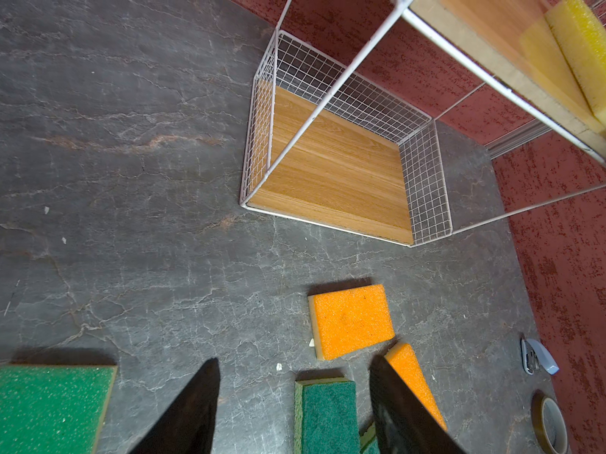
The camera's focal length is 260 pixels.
1. Is the light-green sponge near (44, 404) left or right of the fingertips from this viewpoint?
left
2. Quick one: down or up in the image to get the gripper clear of the dark green sponge near (326, 424)?
up
3. When the dark green sponge near (326, 424) is the comparison point, does the light-green sponge near (44, 404) sit closer to the camera or farther from it?
closer
